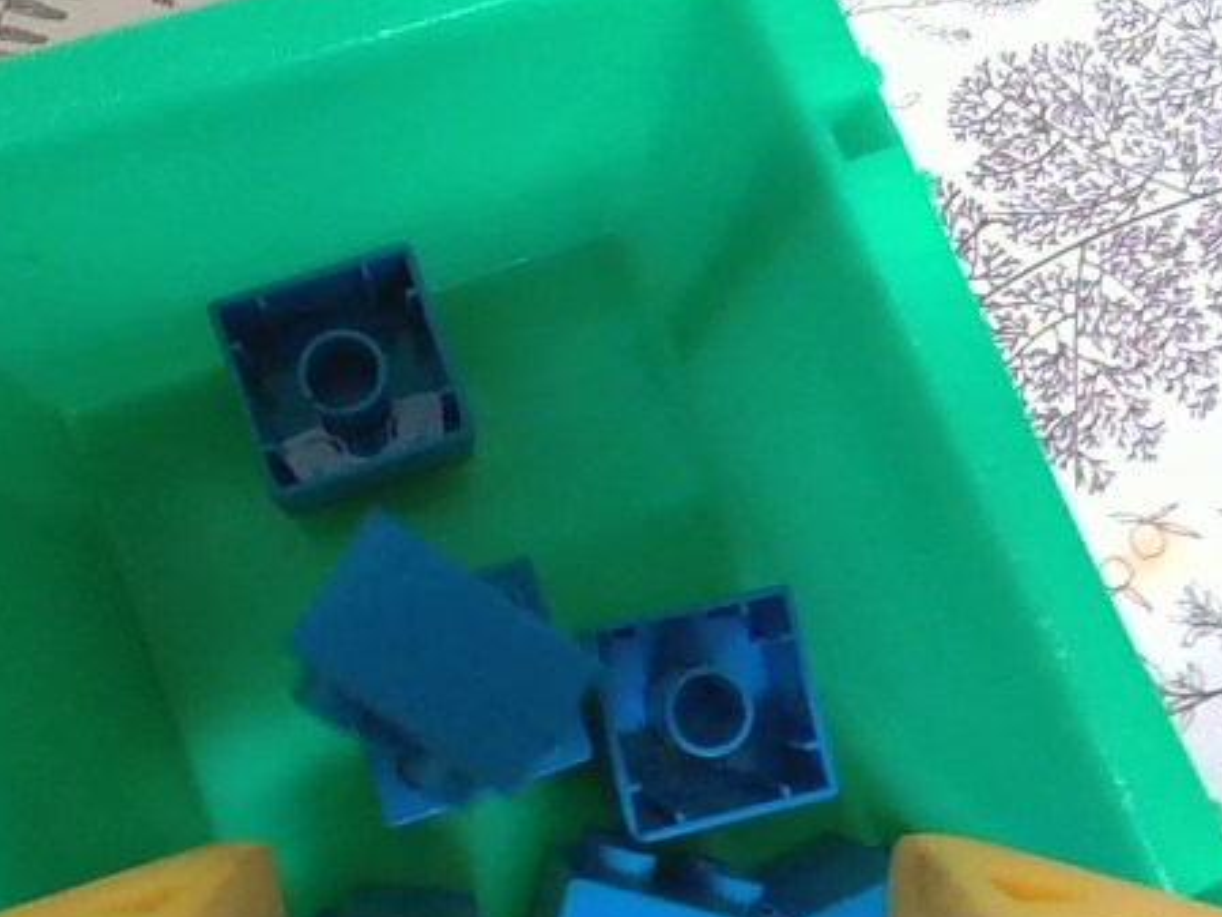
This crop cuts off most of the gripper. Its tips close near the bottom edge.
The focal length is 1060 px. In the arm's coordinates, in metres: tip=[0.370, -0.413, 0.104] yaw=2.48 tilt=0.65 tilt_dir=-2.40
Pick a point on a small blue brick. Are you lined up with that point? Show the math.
Small blue brick: at (714, 741)
Where the gripper would land if it went straight down: (521, 805)
Offset right in the picture: about 0.026 m
Offset up in the picture: about 0.010 m
Picture right, in the arm's axes = (cos(yaw), sin(yaw)) = (cos(2.48), sin(2.48)) = (-0.789, 0.614)
Picture up, in the arm's axes = (-sin(yaw), cos(yaw)) = (-0.614, -0.789)
Move = offset right * picture right + offset up * picture up = 0.026 * (-0.789, 0.614) + 0.010 * (-0.614, -0.789) = (-0.027, 0.008) m
Goal = tip + move = (0.370, -0.413) + (-0.027, 0.008) = (0.343, -0.405) m
Length of the move = sqrt((-0.027)^2 + 0.008^2) = 0.028 m
Lined up (within 0.02 m)? 0.028 >= 0.02, so no
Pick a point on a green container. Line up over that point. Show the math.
Green container: at (605, 104)
Where the gripper would land if it went straight down: (521, 805)
Offset right in the picture: about 0.007 m
Offset up in the picture: about 0.093 m
Picture right, in the arm's axes = (cos(yaw), sin(yaw)) = (cos(2.48), sin(2.48)) = (-0.789, 0.614)
Picture up, in the arm's axes = (-sin(yaw), cos(yaw)) = (-0.614, -0.789)
Move = offset right * picture right + offset up * picture up = 0.007 * (-0.789, 0.614) + 0.093 * (-0.614, -0.789) = (-0.063, -0.069) m
Goal = tip + move = (0.370, -0.413) + (-0.063, -0.069) = (0.307, -0.482) m
Length of the move = sqrt((-0.063)^2 + (-0.069)^2) = 0.093 m
Lined up to begin with (within 0.02 m)? 0.093 >= 0.02, so no
